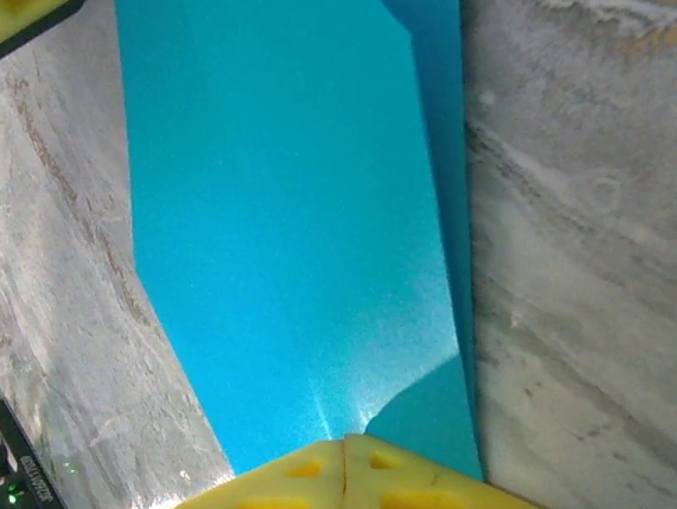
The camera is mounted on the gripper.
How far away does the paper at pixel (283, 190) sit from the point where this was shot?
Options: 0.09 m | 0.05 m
0.09 m

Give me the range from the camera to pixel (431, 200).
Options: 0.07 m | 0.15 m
0.07 m

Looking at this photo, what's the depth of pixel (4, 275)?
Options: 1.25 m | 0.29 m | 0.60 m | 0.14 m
0.29 m

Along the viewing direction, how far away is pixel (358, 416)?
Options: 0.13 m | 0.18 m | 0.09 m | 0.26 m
0.09 m

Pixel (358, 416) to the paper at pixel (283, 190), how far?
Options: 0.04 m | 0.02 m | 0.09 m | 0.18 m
0.04 m

